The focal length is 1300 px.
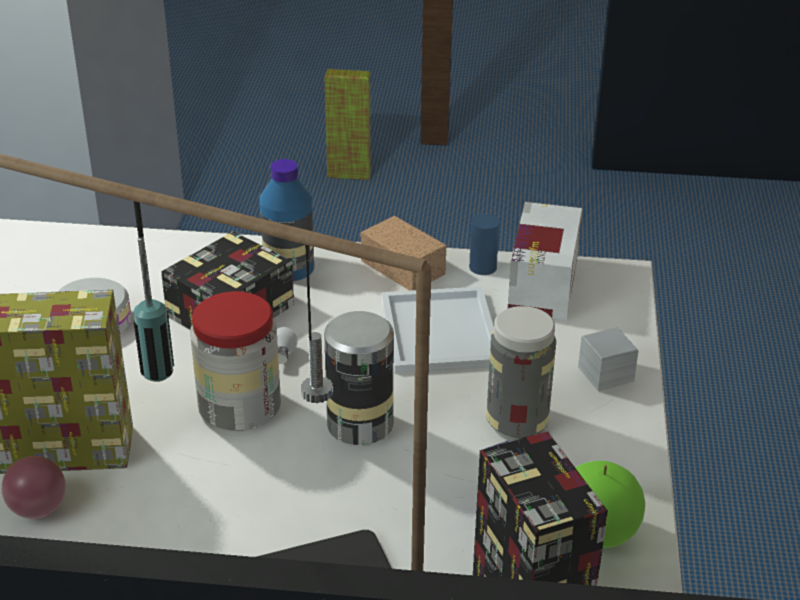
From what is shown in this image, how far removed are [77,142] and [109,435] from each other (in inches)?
47.20

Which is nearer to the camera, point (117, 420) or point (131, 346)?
point (117, 420)

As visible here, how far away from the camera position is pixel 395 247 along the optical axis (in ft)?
4.900

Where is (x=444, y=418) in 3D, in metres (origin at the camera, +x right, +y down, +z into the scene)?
(0.045, 0.120, 1.313)

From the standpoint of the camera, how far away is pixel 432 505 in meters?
1.212

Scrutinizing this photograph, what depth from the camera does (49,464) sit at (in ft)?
3.867

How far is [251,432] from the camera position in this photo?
1.293m

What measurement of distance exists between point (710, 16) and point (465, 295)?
5.620ft

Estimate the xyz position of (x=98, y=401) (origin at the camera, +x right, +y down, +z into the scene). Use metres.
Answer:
(-0.278, 0.093, 1.199)

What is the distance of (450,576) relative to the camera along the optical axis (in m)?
0.641

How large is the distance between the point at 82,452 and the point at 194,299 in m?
0.232

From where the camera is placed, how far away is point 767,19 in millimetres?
2932

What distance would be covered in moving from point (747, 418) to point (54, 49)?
55.74 inches

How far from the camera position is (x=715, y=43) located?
297.8 centimetres

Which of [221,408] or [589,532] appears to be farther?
[221,408]

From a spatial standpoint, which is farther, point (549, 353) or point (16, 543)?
point (549, 353)

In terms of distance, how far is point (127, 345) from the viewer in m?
1.407
